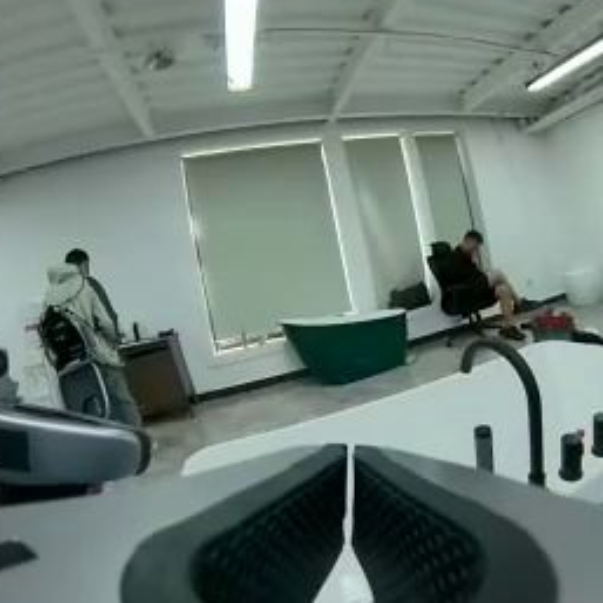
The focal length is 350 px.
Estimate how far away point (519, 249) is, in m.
4.640
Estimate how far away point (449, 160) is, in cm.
450.7
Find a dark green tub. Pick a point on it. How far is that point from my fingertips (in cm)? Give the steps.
Where the fingertips would meet: at (324, 436), depth ≈ 10.7 cm
Dark green tub: at (343, 341), depth ≈ 318.3 cm
Forward = object depth - fingertip depth = 318.3 - 10.7 = 307.6 cm
Right of the fingertips ≈ -1.7 cm
Down from the fingertips ≈ 59.8 cm
Total distance = √(forward² + right² + down²) = √(307.6² + (-1.7)² + 59.8²) = 313.4 cm
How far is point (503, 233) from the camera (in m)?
4.583
